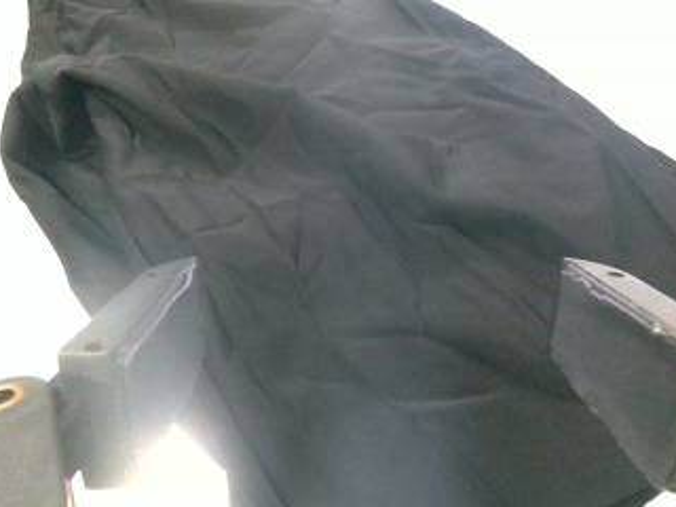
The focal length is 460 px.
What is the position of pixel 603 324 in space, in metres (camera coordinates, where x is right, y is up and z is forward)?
(0.046, -0.012, 0.079)

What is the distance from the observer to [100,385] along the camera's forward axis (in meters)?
0.06

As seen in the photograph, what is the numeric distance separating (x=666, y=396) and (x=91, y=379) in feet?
0.27

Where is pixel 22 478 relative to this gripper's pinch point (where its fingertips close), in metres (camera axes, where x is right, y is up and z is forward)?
(-0.042, -0.018, -0.063)

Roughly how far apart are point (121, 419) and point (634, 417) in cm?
7.8

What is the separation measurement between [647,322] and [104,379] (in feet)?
0.27

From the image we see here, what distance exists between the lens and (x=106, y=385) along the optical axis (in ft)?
0.21

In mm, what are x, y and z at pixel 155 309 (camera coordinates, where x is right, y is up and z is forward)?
(-31, -10, 78)

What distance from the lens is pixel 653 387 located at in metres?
0.07

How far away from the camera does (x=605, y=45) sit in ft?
0.77

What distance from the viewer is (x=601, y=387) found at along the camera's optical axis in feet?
0.26

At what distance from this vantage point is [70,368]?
63mm

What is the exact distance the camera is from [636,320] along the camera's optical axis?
0.07 meters

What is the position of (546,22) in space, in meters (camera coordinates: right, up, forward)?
(0.113, 0.125, 0.248)

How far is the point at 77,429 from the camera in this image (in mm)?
63

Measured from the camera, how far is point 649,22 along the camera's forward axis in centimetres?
24.1

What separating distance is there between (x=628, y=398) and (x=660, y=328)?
13 mm

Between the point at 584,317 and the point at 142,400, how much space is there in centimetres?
7.6
